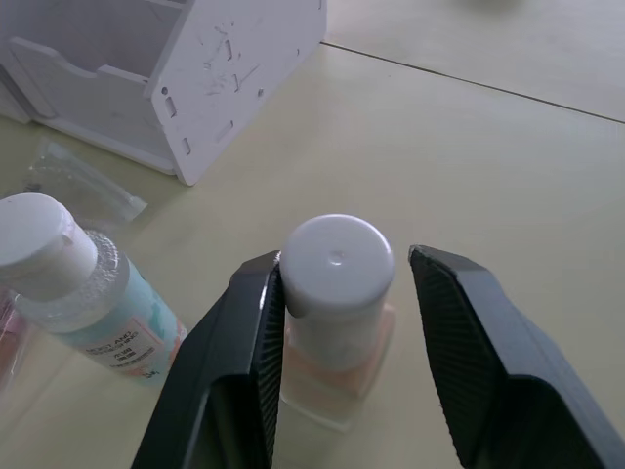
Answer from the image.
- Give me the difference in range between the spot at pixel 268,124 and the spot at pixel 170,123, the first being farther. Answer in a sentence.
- The spot at pixel 268,124 is 0.072m farther back.
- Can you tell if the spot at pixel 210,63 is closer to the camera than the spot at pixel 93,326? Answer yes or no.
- No.
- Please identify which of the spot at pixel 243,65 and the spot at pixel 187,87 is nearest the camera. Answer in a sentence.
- That's the spot at pixel 187,87.
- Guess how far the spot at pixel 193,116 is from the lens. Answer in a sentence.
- It's 0.215m away.
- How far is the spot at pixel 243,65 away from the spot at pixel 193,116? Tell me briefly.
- roughly 0.052m
